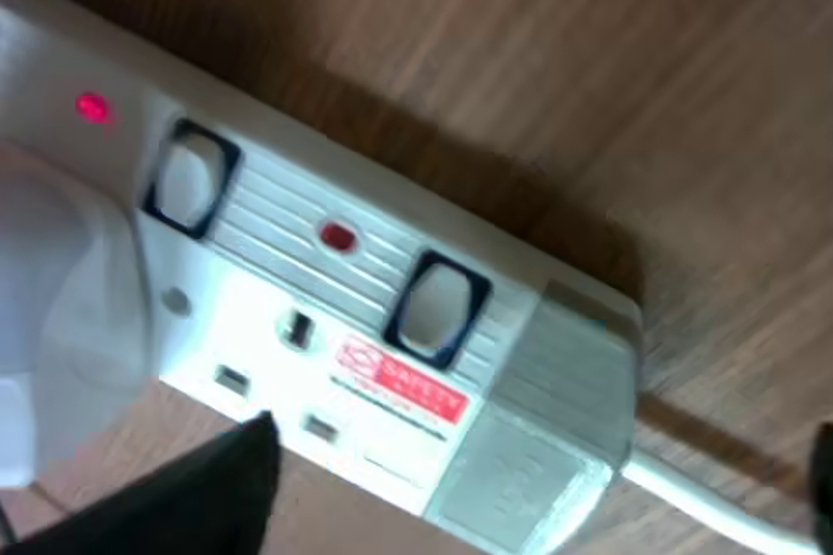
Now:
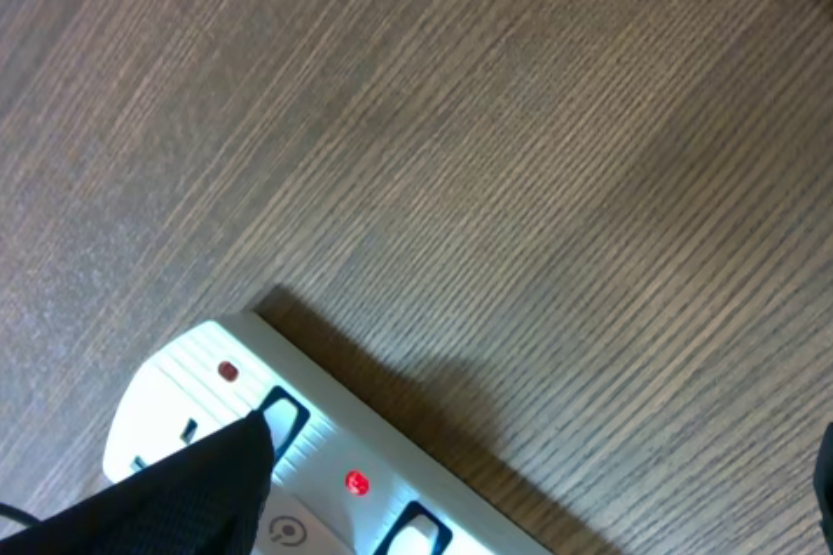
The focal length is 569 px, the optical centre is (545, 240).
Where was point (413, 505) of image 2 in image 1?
[180, 123]
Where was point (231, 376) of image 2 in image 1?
out of view
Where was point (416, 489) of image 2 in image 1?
[181, 102]
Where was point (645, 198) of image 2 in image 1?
out of view
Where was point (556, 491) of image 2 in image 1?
[391, 93]
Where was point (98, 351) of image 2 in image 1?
out of view
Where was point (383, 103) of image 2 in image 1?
out of view
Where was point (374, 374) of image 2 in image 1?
out of view
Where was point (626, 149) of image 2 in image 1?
out of view
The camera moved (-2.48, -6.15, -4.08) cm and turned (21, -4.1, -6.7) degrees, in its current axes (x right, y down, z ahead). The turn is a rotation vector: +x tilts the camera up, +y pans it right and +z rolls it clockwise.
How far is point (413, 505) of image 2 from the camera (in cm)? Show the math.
Match in image 1: (180, 123)
Lens distortion: small
Corrected for the turn = (180, 123) rotated by (-21, 4.1, 6.7) degrees = (245, 297)
Parallax in y = 297 - 505 = -208 px
Pixels from centre = 297 - 240 = 57 px
Depth = (focal length * move down - pixels from centre * move ahead) / parallax = (569 * (-6.15) - 57 * (-4.08)) / (-208) = (-3499.35 - (-232.56)) / (-208) = -3266.79 / (-208) = 15.7 cm
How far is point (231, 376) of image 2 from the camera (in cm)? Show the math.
Match in image 1: out of view, so can't triangulate
Depth ~ 17.1 cm
